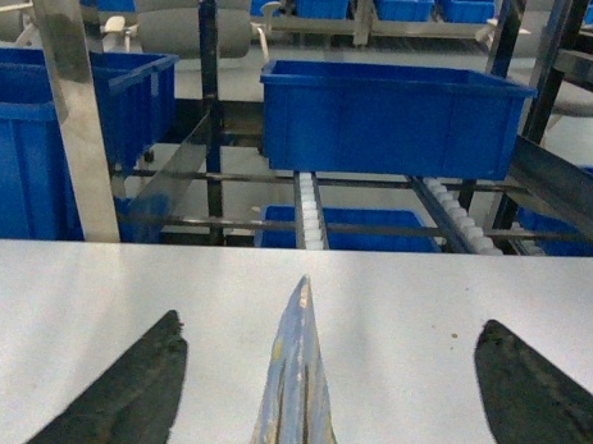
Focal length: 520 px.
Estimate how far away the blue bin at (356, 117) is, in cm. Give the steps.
Real size ≈ 45.1 cm
Edge pixels: (264, 114), (518, 125)
Size in the image = √((518 − 264)² + (125 − 114)²) = 254 px
Distance from the camera = focal length × real size / size in the image = 520 × 45.1 / 254 = 92.3 cm
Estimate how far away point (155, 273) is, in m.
0.49
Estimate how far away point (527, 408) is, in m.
0.08
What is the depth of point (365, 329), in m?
0.44
